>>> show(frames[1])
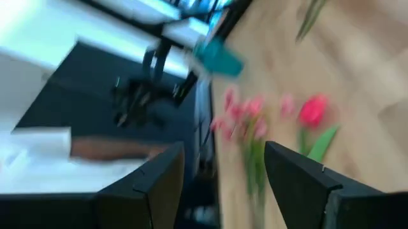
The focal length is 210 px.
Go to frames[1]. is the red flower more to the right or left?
right
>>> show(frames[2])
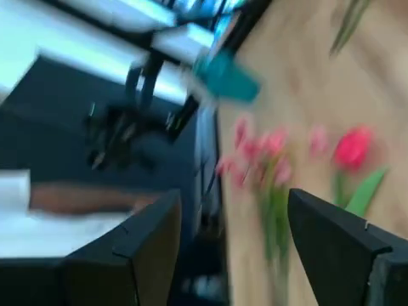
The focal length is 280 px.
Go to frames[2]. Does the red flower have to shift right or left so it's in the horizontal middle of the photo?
left
